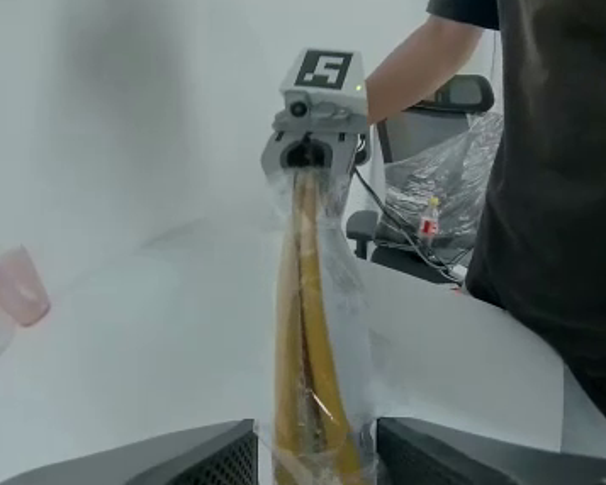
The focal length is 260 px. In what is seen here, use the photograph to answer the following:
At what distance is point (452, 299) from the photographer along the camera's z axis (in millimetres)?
259

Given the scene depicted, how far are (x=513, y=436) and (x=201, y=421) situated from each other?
0.751ft

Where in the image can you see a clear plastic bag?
[347, 355]

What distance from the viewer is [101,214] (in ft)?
1.217

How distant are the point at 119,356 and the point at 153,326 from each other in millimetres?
48

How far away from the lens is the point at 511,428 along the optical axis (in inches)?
4.70

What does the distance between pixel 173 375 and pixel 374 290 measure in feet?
0.720

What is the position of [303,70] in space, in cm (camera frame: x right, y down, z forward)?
(-0.2, -18.4, 25.7)

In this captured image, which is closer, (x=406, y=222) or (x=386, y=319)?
(x=386, y=319)

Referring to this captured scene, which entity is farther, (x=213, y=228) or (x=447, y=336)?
(x=213, y=228)

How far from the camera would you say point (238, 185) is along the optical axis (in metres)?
0.579

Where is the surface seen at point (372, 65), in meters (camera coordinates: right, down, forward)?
(0.237, -0.652, 0.854)

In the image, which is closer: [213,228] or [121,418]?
[121,418]

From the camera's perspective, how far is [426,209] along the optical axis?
890 mm

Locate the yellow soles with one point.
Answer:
[304,424]

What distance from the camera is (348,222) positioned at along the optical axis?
73.0 cm

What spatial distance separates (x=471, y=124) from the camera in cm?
85.3

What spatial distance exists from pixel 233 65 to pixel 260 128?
147 mm

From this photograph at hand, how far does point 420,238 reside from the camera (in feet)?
2.992
